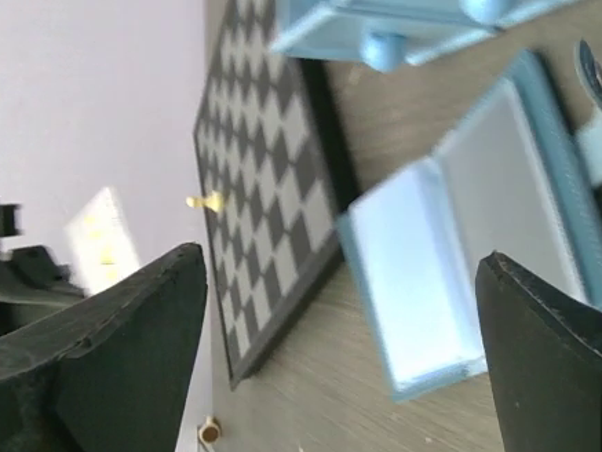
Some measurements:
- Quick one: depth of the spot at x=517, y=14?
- 22.0 centimetres
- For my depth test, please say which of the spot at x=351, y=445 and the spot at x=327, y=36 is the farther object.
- The spot at x=351, y=445
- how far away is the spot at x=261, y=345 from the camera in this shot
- 49.5 centimetres
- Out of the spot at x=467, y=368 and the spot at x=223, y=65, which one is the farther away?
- The spot at x=223, y=65
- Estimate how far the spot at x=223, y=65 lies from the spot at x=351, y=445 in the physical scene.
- 37.6 centimetres
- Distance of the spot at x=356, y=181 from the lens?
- 36.9 centimetres
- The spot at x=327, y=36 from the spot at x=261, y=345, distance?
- 30.7 centimetres
